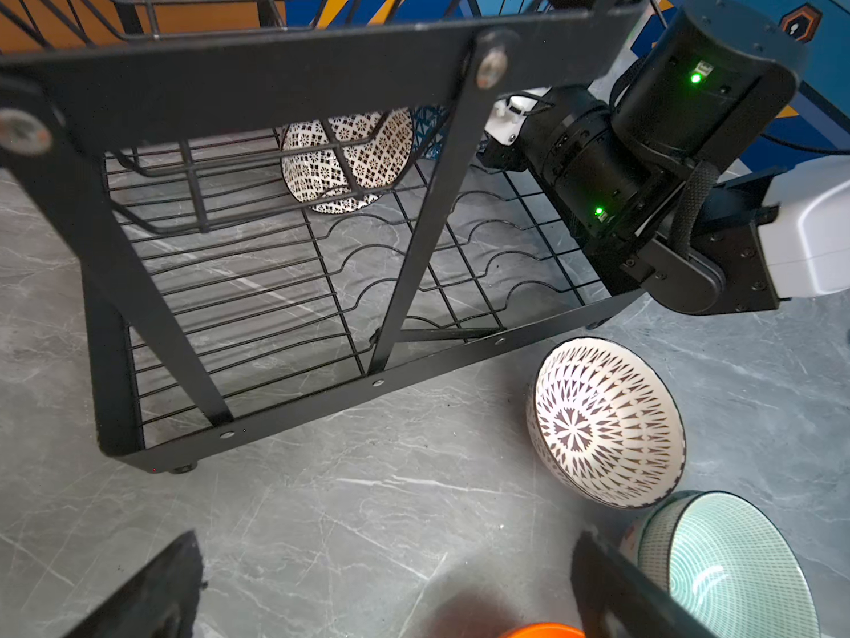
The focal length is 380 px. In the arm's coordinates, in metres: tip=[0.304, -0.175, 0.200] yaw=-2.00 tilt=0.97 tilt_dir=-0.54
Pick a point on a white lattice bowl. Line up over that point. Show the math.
White lattice bowl: pixel (606, 431)
Going straight down, the gripper lands at: (339, 555)
Offset right in the picture ≈ 0.212 m
Offset up in the picture ≈ 0.080 m
Picture right, in the arm's axes = (cos(yaw), sin(yaw)) = (cos(-2.00), sin(-2.00)) = (-0.416, -0.909)
Picture up, in the arm's axes = (-sin(yaw), cos(yaw)) = (0.909, -0.416)
Move = offset right · picture right + offset up · picture up = 0.212 · (-0.416, -0.909) + 0.080 · (0.909, -0.416) = (-0.015, -0.226) m
Goal = tip + move = (0.304, -0.175) + (-0.015, -0.226) = (0.289, -0.401) m
Length of the move = √((-0.015)² + (-0.226)²) = 0.226 m
Lined up already (within 0.02 m)? 0.226 ≥ 0.02, so no
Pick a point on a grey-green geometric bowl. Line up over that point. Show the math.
Grey-green geometric bowl: pixel (717, 554)
Going straight down, the gripper lands at: (339, 555)
Offset right in the picture ≈ 0.262 m
Offset up in the picture ≈ -0.002 m
Picture right, in the arm's axes = (cos(yaw), sin(yaw)) = (cos(-2.00), sin(-2.00)) = (-0.416, -0.909)
Picture up, in the arm's axes = (-sin(yaw), cos(yaw)) = (0.909, -0.416)
Move = offset right · picture right + offset up · picture up = 0.262 · (-0.416, -0.909) + (-0.002) · (0.909, -0.416) = (-0.111, -0.237) m
Goal = tip + move = (0.304, -0.175) + (-0.111, -0.237) = (0.193, -0.412) m
Length of the move = √((-0.111)² + (-0.237)²) = 0.262 m
Lined up already (within 0.02 m)? 0.262 ≥ 0.02, so no
